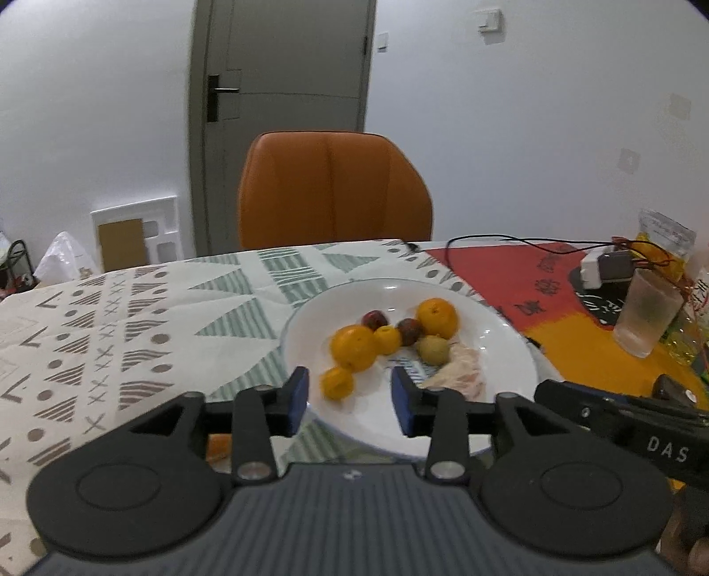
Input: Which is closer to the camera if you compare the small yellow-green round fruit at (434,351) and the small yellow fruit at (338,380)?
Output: small yellow fruit
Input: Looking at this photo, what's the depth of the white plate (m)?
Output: 0.228
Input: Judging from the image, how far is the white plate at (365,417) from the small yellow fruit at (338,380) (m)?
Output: 0.034
